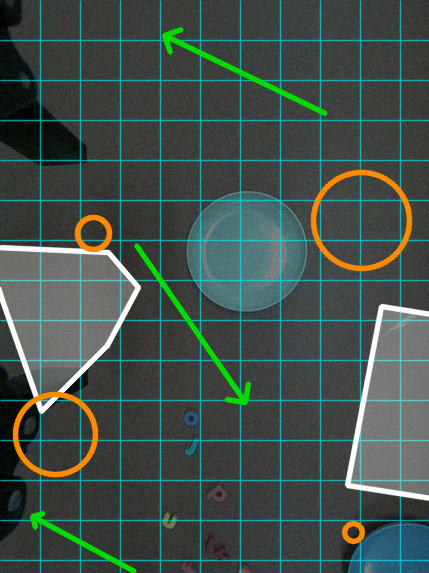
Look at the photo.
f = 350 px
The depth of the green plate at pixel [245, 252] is 23.1 inches.
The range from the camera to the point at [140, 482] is 24.3 inches.
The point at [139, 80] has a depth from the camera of 24.2 inches.
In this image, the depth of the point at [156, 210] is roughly 24.1 inches.
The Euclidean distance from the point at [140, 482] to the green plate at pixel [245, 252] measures 17.7 inches.
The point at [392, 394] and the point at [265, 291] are 10.4 inches apart.
